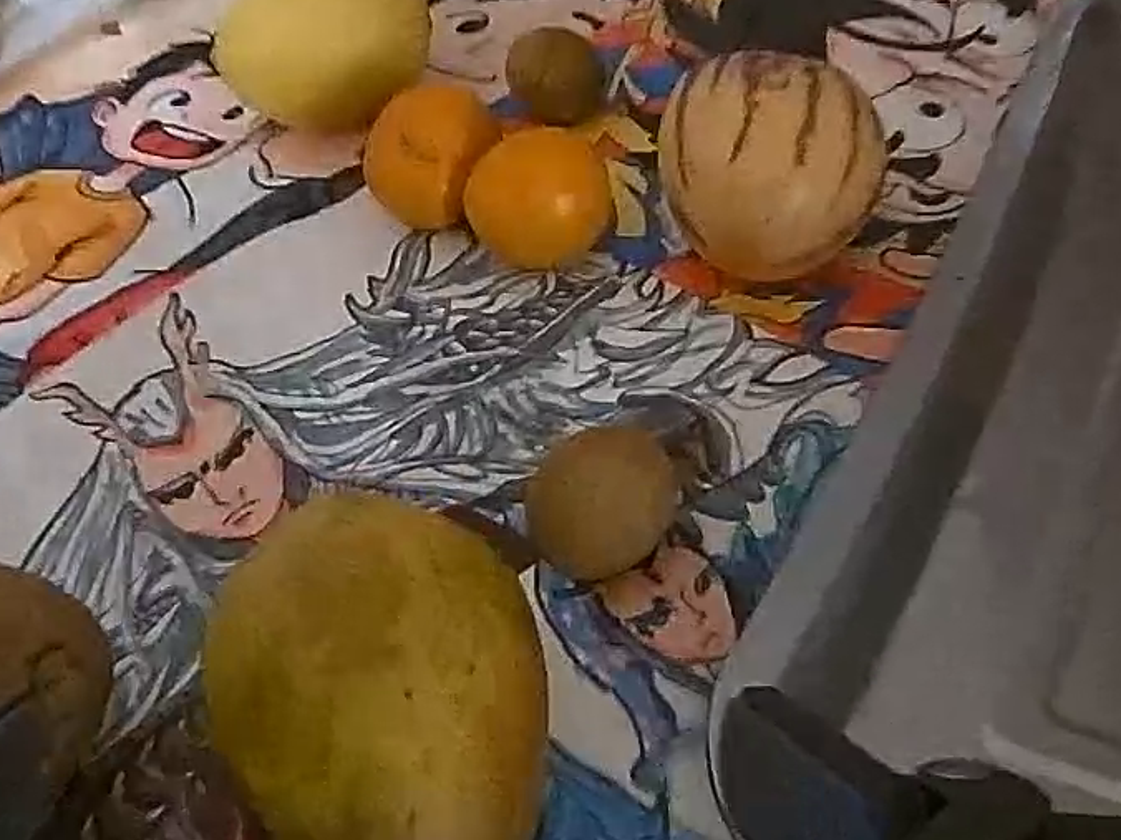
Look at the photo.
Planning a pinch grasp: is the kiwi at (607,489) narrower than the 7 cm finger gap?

Yes.

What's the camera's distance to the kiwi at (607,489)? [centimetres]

The camera is 22.3 cm from the kiwi at (607,489).

